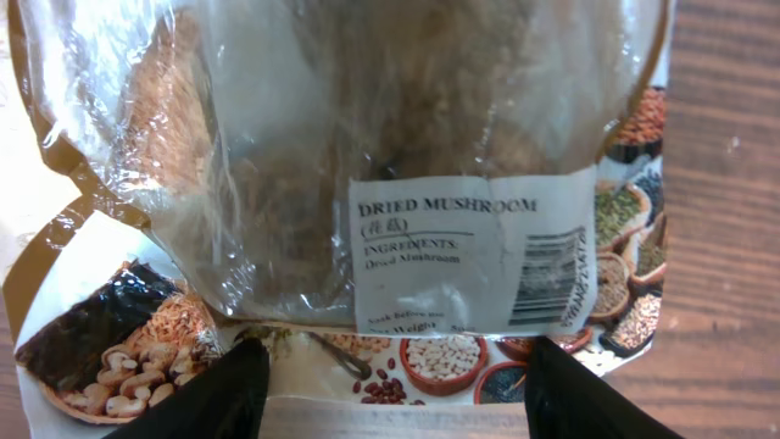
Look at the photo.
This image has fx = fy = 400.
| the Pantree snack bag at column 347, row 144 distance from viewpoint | 67 mm. |
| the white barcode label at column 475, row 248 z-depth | 72 mm. |
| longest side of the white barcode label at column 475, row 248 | 46 mm. |
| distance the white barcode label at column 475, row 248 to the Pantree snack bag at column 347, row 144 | 29 mm. |
